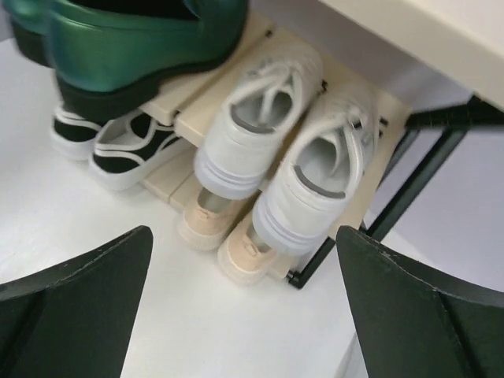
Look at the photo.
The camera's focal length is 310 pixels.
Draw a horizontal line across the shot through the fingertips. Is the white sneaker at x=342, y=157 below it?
no
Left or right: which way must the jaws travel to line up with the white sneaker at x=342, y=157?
right
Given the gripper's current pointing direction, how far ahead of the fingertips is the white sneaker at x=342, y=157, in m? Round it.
0.12 meters
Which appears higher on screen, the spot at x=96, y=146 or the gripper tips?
the spot at x=96, y=146
